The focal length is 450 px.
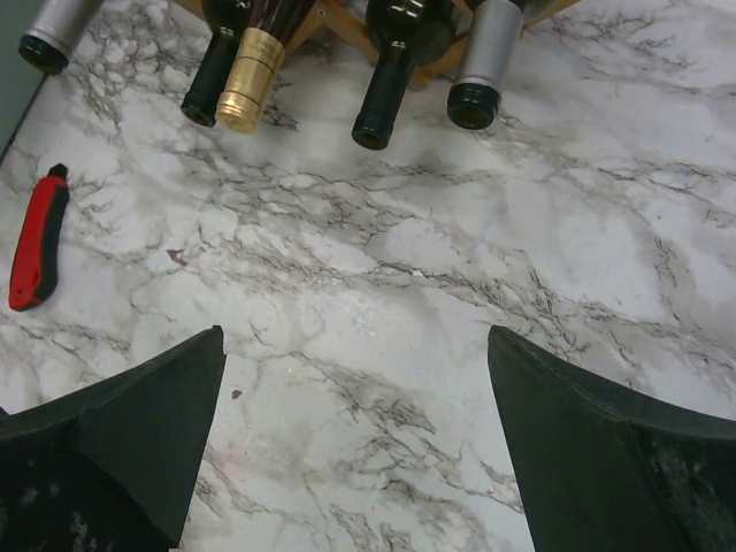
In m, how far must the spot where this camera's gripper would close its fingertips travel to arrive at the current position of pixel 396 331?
0.233

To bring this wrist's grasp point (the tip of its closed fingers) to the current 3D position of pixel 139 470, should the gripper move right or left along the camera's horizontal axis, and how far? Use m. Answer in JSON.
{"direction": "left", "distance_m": 0.044}

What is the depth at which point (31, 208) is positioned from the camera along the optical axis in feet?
1.485

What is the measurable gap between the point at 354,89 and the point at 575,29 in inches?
8.60

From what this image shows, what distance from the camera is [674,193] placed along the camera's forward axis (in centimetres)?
37.0

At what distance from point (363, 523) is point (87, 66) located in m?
0.568

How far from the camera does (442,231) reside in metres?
0.395

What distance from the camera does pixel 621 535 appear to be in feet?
0.236

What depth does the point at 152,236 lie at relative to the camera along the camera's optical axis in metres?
0.443

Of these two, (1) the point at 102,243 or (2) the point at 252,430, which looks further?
(1) the point at 102,243

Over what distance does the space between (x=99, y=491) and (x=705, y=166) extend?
1.505 feet

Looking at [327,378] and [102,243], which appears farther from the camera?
[102,243]

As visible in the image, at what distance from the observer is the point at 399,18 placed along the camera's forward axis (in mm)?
338

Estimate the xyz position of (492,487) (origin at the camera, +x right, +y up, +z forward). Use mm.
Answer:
(91, -156, 337)

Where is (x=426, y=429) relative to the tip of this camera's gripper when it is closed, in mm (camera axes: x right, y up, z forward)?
(49, -99, 206)

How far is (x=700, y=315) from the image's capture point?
1.126 ft

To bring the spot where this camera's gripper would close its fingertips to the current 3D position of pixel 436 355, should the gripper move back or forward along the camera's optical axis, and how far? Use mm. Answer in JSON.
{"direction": "forward", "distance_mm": 219}

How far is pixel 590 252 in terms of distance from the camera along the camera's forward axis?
370 mm

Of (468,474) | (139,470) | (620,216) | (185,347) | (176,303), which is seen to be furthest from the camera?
(176,303)

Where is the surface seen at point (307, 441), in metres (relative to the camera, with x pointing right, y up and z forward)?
(-0.052, -0.132, 0.368)

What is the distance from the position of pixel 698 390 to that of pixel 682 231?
0.411 feet

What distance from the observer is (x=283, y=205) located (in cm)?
42.7

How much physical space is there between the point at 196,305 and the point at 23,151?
0.969 feet

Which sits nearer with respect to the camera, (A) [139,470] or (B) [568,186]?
(A) [139,470]

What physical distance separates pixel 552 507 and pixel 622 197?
35.0cm

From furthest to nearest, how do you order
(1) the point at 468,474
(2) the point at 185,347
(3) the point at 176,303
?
(3) the point at 176,303 → (1) the point at 468,474 → (2) the point at 185,347

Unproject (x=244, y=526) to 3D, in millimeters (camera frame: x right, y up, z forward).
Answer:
(-102, -198, 359)
